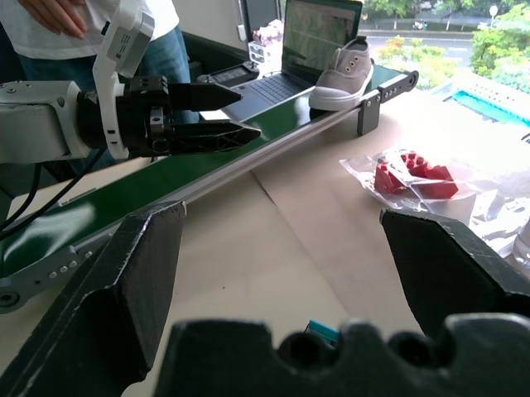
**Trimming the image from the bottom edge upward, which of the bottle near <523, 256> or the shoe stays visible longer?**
the shoe

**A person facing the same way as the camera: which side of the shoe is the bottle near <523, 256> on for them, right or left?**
right

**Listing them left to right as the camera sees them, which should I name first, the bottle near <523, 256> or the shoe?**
the shoe

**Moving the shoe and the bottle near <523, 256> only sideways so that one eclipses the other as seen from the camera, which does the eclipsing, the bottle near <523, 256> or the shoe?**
the bottle

